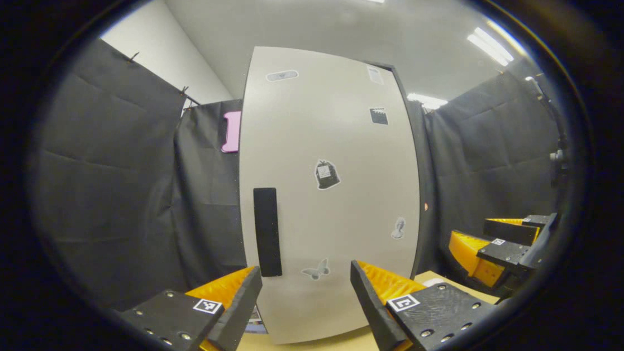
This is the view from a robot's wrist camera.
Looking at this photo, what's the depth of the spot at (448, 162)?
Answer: 999 mm
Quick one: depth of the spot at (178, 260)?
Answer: 715 mm
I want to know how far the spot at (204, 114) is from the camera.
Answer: 1036 mm
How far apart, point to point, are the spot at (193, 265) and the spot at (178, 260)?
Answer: 98 mm
